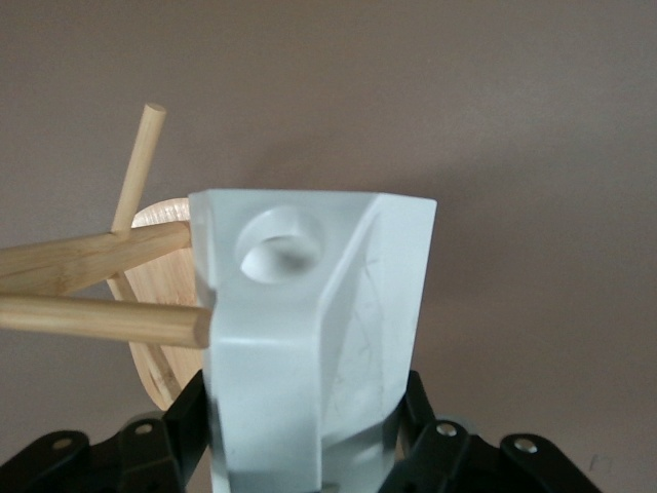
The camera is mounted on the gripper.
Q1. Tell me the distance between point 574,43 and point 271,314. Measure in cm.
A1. 43.3cm

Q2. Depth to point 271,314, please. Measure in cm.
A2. 9.2cm

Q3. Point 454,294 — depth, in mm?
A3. 396mm

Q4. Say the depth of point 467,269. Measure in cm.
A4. 39.4cm

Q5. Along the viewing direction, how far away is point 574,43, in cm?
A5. 37.7cm

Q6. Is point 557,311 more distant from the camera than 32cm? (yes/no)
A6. Yes

